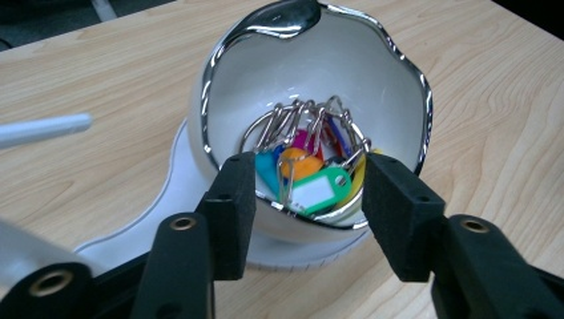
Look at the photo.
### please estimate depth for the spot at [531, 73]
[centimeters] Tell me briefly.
Maybe 31.3 centimeters.

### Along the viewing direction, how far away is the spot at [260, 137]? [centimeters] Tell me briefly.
The spot at [260, 137] sits about 20.1 centimeters away.

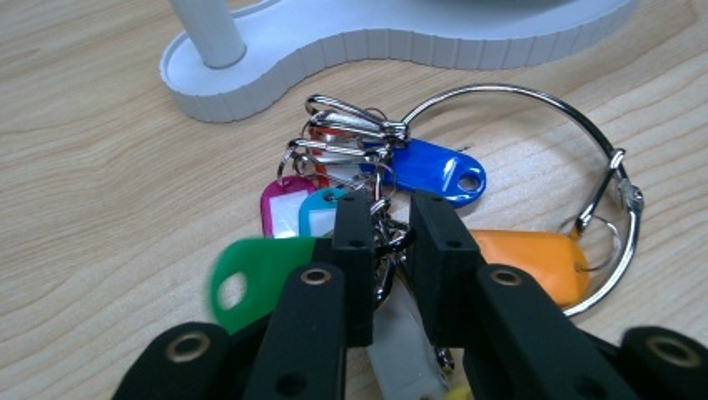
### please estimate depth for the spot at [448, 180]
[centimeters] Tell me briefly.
Maybe 12.7 centimeters.

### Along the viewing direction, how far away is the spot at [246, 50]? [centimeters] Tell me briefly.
The spot at [246, 50] sits about 16.2 centimeters away.

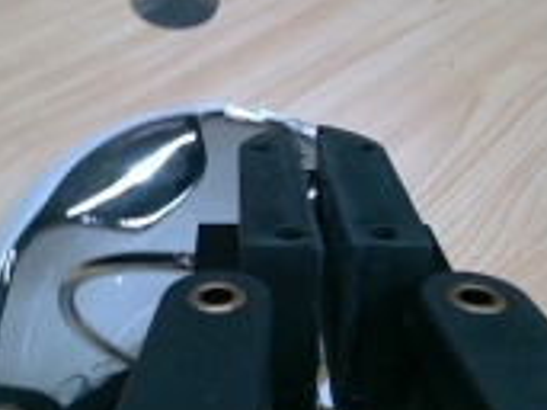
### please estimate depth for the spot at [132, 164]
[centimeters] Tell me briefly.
Maybe 17.6 centimeters.

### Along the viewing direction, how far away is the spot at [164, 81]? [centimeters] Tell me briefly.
The spot at [164, 81] sits about 34.7 centimeters away.

